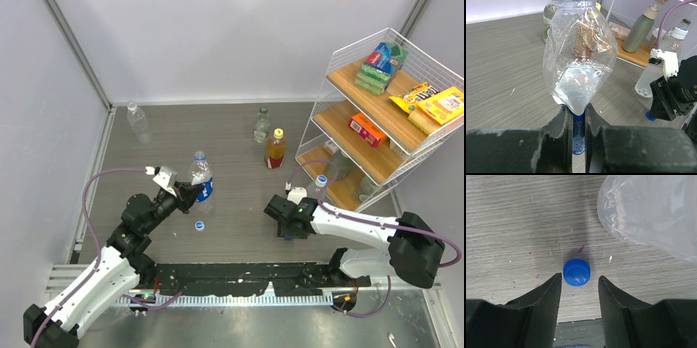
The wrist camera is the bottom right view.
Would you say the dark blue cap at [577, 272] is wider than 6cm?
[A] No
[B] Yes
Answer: A
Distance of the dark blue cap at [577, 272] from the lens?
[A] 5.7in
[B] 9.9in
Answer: A
